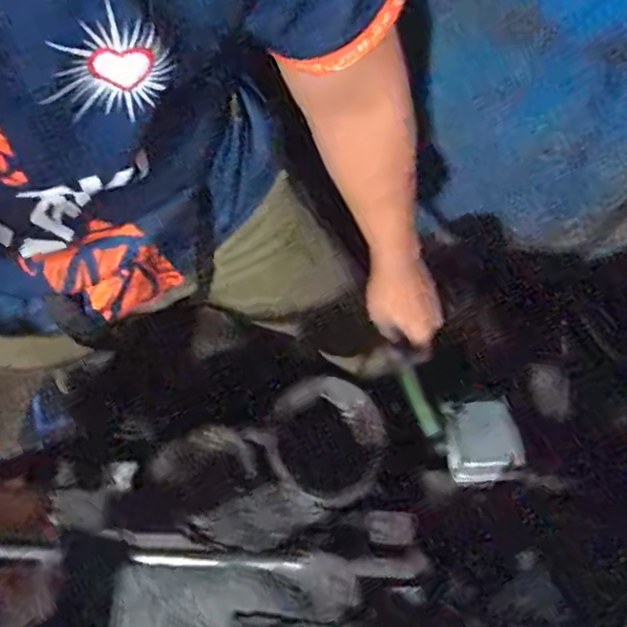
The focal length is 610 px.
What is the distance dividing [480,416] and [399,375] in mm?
94

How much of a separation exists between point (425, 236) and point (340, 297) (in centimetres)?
13.0

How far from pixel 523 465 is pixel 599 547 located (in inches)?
3.78

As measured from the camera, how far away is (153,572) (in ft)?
1.879

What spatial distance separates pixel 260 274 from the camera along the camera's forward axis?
2.285ft

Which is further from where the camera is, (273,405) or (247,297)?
(247,297)

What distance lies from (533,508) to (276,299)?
344mm

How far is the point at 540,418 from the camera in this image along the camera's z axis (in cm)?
59.0

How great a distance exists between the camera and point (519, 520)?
0.573 m

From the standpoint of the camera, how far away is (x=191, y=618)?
56.0 cm

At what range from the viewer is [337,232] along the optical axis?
65.9cm

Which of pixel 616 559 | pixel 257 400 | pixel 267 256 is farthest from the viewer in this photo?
pixel 267 256

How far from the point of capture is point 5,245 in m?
0.340

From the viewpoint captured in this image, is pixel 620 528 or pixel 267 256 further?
pixel 267 256

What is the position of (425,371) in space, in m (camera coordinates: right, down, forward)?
(0.119, 0.062, 0.644)

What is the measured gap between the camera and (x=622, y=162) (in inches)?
17.43

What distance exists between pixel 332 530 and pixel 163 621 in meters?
0.173

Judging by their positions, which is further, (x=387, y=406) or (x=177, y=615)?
(x=387, y=406)

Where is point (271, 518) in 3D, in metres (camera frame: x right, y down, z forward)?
(-0.040, 0.197, 0.582)

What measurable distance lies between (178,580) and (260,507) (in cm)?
10.1

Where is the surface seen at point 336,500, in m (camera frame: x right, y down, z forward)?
(0.023, 0.181, 0.588)

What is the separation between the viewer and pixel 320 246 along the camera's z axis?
67.1cm

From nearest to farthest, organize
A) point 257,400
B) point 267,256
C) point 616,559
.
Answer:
point 616,559, point 257,400, point 267,256
